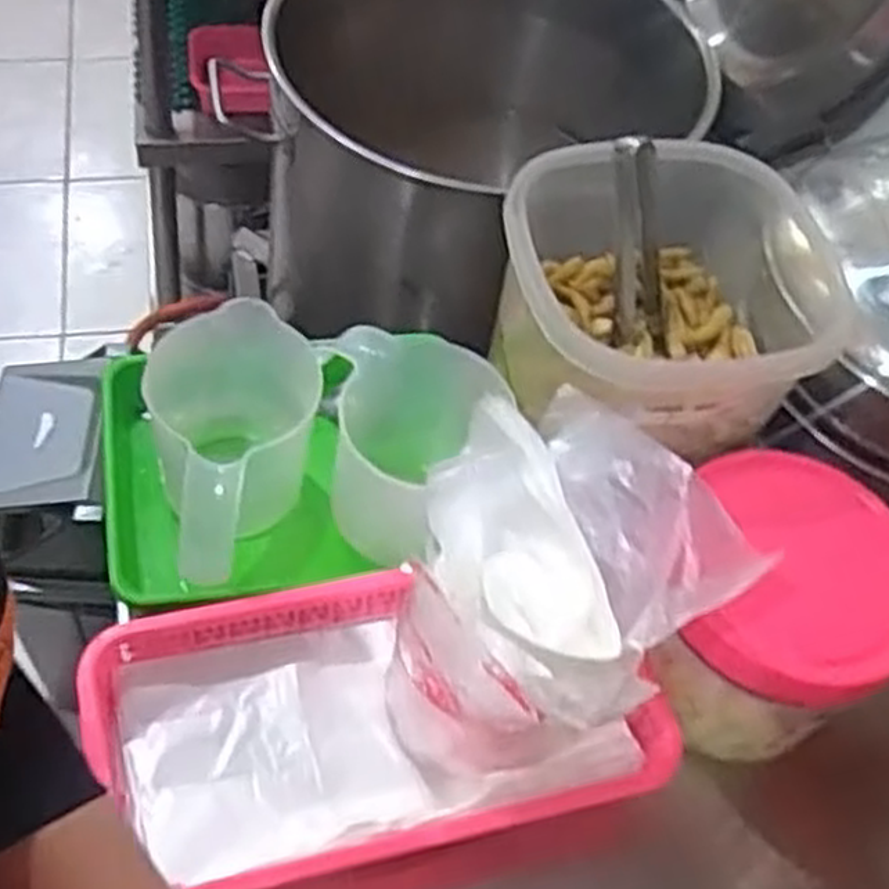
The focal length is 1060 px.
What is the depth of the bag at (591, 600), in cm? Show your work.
Edge pixels: (672, 453), (405, 747)
Real size ≈ 18.9 cm
Size in pixels = √((672 - 405)² + (747 - 453)²) = 397 px
Distance from the camera = focal length · real size / size in pixels = 1060 · 18.9 / 397 = 50.5 cm
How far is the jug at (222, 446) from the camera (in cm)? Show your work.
Edge pixels: (169, 328), (222, 588)
Real size ≈ 15.3 cm
Size in pixels = √((222 - 169)² + (588 - 328)²) = 265 px
Distance from the camera = focal length · real size / size in pixels = 1060 · 15.3 / 265 = 61.2 cm
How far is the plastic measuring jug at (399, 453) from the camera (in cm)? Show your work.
Edge pixels: (409, 334), (409, 564)
Real size ≈ 13.4 cm
Size in pixels = 564 - 334 = 230 px
Distance from the camera = focal length · real size / size in pixels = 1060 · 13.4 / 230 = 61.8 cm
